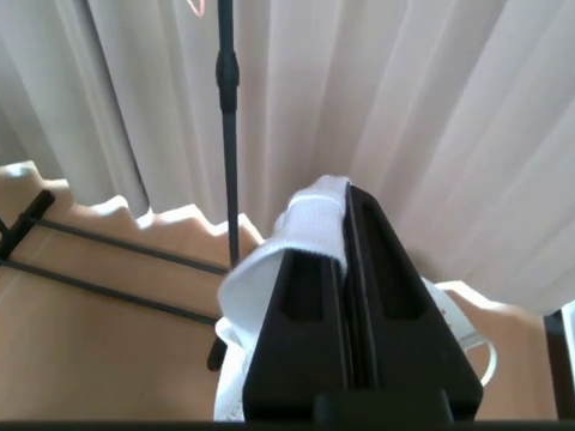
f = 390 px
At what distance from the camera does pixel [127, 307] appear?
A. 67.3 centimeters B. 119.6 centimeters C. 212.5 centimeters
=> B
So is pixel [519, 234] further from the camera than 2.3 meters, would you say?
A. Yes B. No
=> B
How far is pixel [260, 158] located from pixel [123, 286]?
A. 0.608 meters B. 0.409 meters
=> A
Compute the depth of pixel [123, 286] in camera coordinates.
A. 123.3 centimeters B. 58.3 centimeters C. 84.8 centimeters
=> A
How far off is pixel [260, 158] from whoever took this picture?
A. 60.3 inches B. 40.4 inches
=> B
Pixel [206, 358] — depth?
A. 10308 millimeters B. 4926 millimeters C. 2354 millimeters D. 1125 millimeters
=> D
